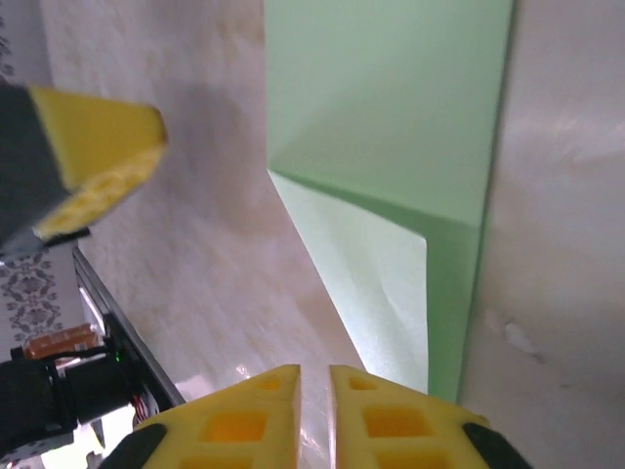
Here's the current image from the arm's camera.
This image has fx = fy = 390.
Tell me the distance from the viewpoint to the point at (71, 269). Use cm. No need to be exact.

66 centimetres

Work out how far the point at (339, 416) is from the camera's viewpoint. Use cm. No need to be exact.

7 centimetres

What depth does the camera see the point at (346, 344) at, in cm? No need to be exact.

15 centimetres

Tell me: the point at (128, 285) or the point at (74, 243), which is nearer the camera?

the point at (128, 285)

